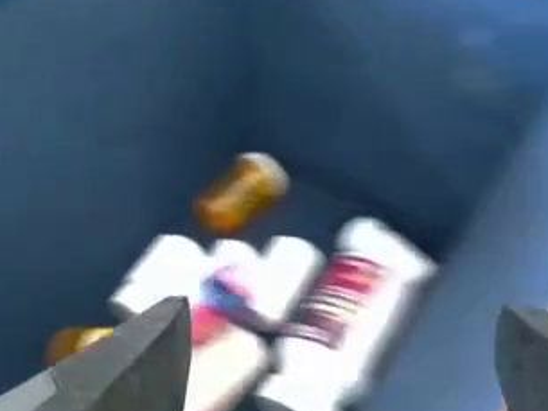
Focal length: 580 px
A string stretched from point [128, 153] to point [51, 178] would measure 6.7 centimeters.
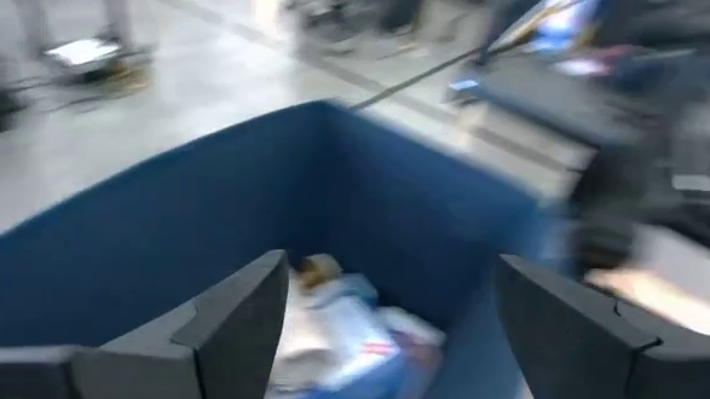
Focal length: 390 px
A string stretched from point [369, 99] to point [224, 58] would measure 120.5 centimeters.
